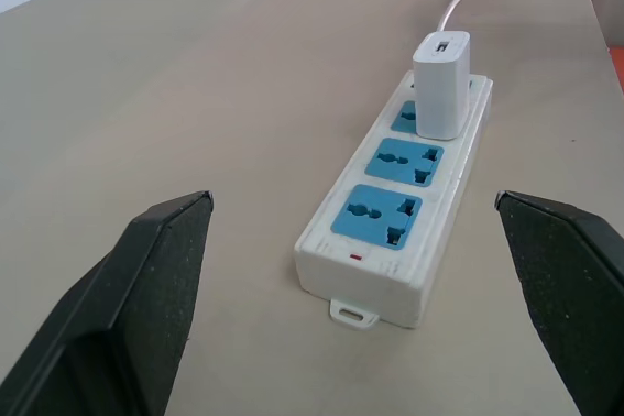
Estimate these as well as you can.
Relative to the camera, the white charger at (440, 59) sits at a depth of 0.22 metres.
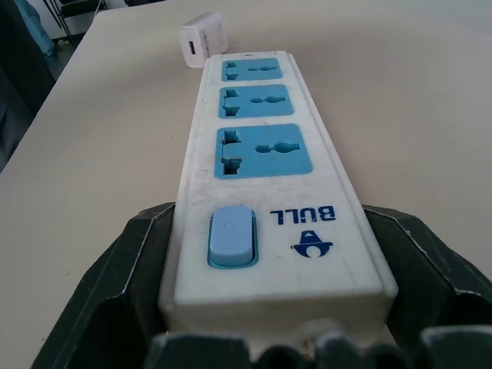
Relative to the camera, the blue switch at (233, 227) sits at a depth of 0.08 metres.
